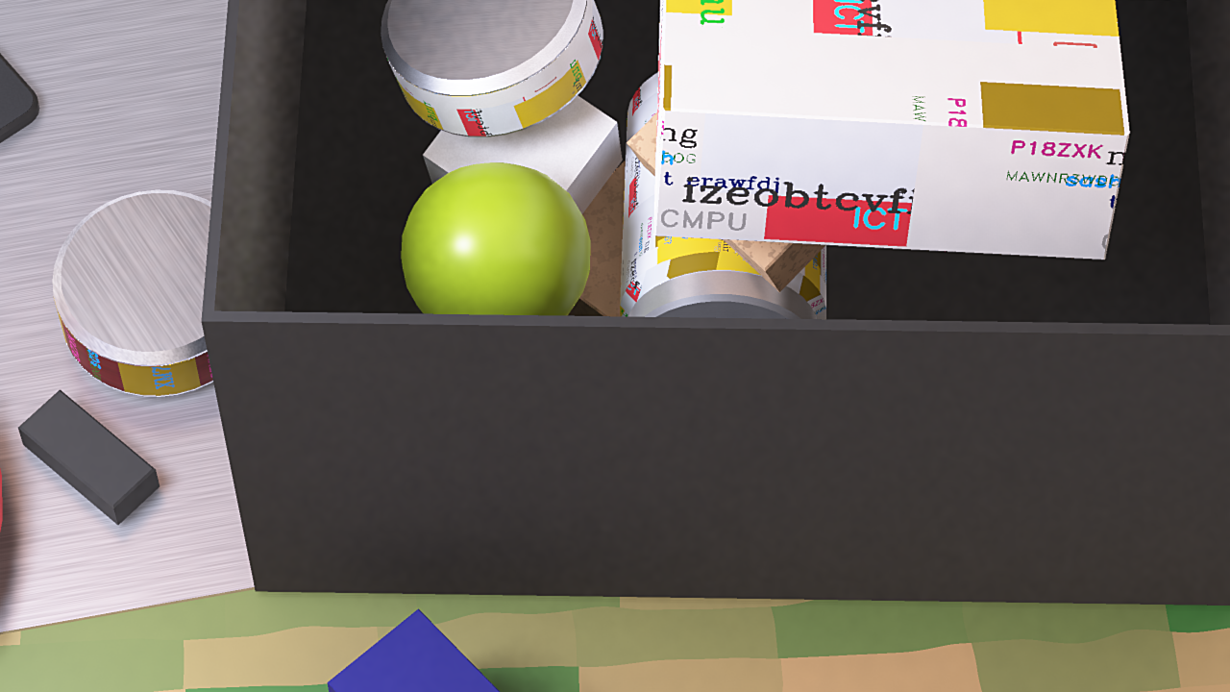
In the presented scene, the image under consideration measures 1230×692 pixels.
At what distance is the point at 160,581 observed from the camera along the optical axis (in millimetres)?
1486

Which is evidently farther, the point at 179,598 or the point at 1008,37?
the point at 179,598

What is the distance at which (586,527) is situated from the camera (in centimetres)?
142.9

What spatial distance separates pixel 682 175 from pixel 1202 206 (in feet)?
1.10

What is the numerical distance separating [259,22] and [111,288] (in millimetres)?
149

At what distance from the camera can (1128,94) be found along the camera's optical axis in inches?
62.96

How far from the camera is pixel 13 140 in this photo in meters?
1.59

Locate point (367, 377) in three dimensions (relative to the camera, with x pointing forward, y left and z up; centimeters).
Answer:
(132.6, 9.0, -1.1)

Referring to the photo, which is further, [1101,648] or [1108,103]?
[1101,648]

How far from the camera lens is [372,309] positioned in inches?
60.86

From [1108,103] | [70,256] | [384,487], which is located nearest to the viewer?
[1108,103]

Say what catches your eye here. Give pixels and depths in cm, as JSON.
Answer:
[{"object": "can", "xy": [137, 292], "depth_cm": 151.3}]

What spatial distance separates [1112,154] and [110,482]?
0.44 metres

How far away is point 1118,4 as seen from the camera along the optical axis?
162.3 cm

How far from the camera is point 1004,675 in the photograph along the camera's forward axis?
1.47 metres

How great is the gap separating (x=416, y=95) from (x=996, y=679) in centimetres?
32.9

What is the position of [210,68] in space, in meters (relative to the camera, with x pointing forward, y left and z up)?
(1.610, 0.178, 0.122)

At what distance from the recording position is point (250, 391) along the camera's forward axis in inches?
52.64
